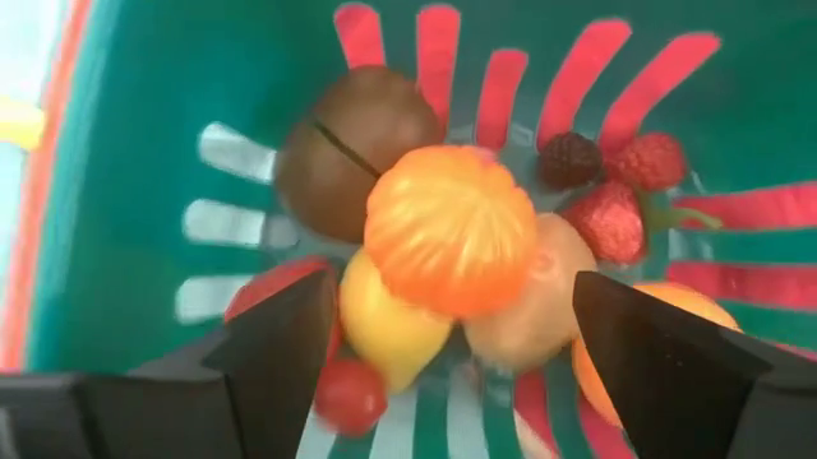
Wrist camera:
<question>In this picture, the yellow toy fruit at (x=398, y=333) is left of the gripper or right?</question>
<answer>left</answer>
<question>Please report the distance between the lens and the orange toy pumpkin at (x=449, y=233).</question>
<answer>107 millimeters</answer>
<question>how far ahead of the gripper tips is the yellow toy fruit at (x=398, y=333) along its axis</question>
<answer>11 millimeters</answer>
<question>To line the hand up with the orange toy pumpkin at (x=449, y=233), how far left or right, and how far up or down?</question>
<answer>right: 0 millimeters and up: 17 millimeters</answer>
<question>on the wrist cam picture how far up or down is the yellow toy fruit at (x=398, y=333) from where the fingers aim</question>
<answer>down: 19 millimeters</answer>
